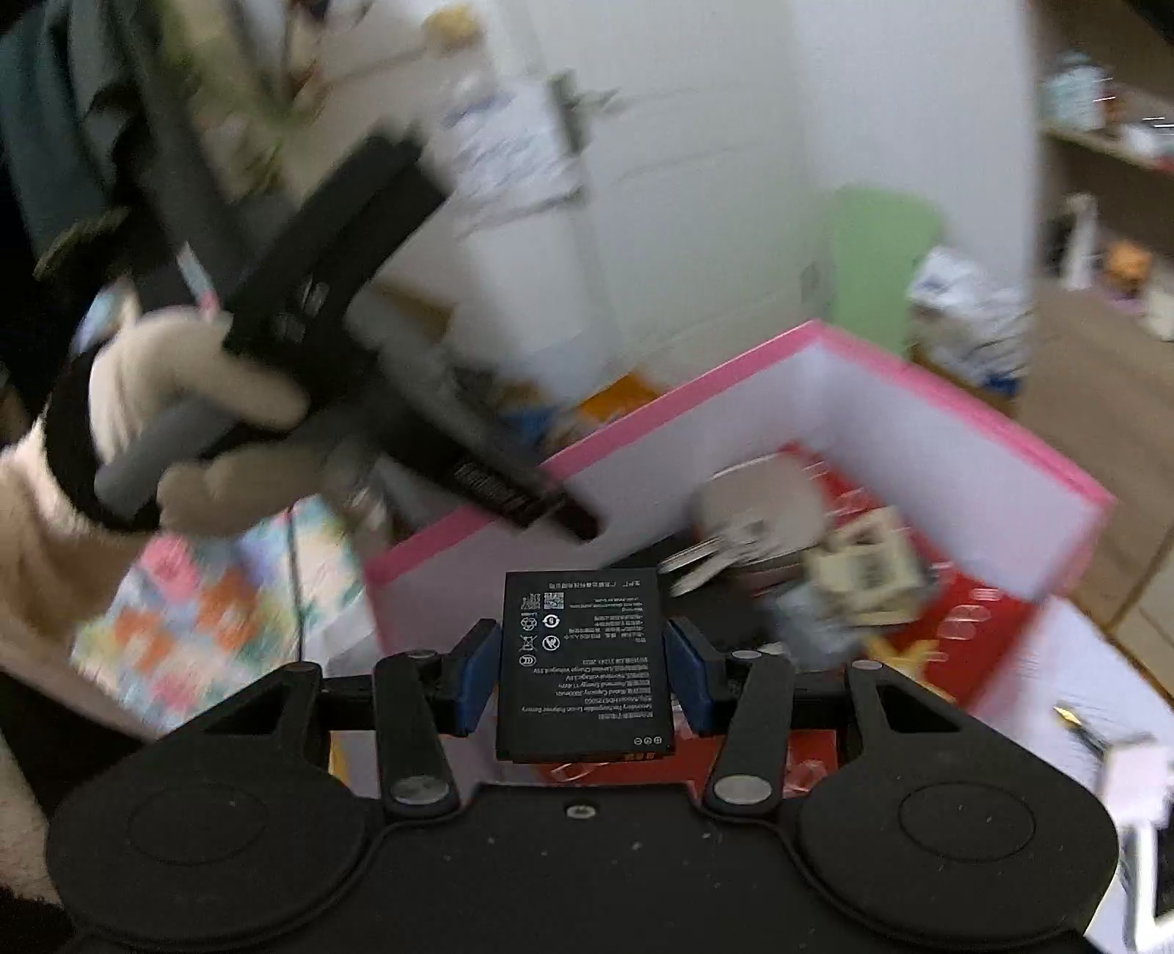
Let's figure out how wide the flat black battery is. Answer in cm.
I'd put it at 4 cm.
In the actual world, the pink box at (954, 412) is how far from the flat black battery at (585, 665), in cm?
Looks like 24 cm.
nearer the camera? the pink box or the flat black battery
That would be the flat black battery.
